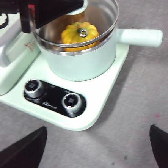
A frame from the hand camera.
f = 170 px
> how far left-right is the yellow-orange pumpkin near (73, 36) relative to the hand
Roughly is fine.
5 cm left
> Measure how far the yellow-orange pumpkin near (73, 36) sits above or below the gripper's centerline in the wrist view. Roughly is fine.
5 cm up
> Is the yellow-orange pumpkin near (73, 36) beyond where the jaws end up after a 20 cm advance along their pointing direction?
Yes
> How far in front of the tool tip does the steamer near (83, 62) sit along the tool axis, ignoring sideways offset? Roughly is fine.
20 cm
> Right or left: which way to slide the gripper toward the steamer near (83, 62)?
Left
